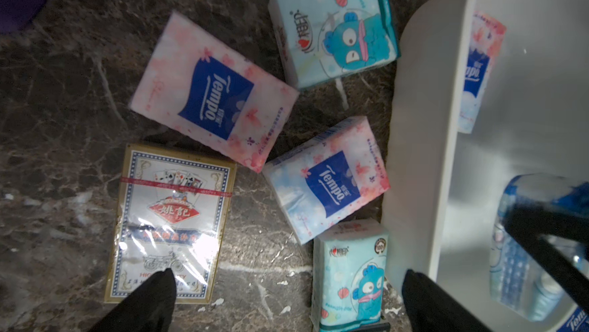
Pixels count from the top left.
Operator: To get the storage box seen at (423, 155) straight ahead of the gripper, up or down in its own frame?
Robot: up
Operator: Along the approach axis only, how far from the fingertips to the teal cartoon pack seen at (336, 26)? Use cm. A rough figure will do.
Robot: about 9 cm
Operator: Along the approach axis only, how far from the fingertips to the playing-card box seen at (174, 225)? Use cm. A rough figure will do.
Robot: about 4 cm
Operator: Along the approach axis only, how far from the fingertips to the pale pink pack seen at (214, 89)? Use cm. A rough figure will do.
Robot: about 6 cm
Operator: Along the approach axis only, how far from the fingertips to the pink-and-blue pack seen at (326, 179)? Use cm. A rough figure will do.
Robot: about 6 cm
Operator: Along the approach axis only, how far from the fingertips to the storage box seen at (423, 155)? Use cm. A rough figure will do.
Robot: about 6 cm
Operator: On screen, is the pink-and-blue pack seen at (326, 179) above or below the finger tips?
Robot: above
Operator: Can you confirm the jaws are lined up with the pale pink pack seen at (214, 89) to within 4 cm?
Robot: no
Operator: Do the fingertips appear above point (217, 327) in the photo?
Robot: yes
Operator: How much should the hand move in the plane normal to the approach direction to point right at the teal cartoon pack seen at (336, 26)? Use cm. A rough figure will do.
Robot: right: 2 cm, up: 9 cm
